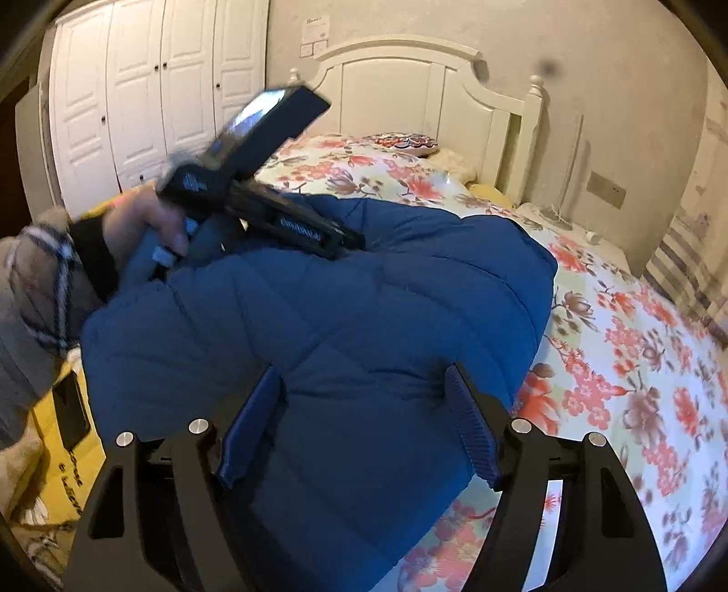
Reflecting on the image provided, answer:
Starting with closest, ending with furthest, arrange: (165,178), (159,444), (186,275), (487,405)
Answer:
(159,444) → (487,405) → (165,178) → (186,275)

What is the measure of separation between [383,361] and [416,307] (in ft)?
0.117

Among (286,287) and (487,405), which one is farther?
(286,287)

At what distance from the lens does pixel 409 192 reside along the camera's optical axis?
0.487 m

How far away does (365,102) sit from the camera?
49.65 inches

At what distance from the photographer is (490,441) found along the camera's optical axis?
70 millimetres

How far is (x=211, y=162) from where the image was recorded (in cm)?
14.5

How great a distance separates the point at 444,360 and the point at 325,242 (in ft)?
0.365

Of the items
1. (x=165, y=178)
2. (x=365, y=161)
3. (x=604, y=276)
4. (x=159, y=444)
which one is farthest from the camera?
(x=365, y=161)

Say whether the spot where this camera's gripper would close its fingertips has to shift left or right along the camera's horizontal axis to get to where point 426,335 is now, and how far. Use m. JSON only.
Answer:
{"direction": "right", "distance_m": 0.028}

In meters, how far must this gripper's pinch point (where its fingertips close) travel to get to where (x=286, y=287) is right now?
0.067

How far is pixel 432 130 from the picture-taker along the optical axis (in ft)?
3.732

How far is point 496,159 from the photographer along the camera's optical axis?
1.016 meters

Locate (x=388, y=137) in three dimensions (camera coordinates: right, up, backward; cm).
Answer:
(9.6, 69.8, -105.2)

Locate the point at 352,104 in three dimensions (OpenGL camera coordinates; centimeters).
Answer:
(-7.5, 112.3, -131.3)

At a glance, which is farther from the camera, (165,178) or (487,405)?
(165,178)

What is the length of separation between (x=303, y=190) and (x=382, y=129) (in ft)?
3.918

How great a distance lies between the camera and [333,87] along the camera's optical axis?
1312 millimetres

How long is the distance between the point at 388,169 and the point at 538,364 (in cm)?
43.2

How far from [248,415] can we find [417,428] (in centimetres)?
6.5

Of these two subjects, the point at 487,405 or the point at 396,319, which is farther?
the point at 396,319

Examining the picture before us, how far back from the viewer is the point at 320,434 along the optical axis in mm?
100

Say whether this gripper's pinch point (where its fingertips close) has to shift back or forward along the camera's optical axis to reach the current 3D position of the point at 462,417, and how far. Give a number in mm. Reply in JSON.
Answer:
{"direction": "back", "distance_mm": 38}

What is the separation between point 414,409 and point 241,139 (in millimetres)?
185

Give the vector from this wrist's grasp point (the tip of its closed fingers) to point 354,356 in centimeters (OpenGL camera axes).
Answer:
(-0.6, 1.2, 0.5)

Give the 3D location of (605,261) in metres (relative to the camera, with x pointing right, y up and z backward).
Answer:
(0.456, 0.077, -0.386)

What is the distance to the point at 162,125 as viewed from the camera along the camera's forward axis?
4.019ft
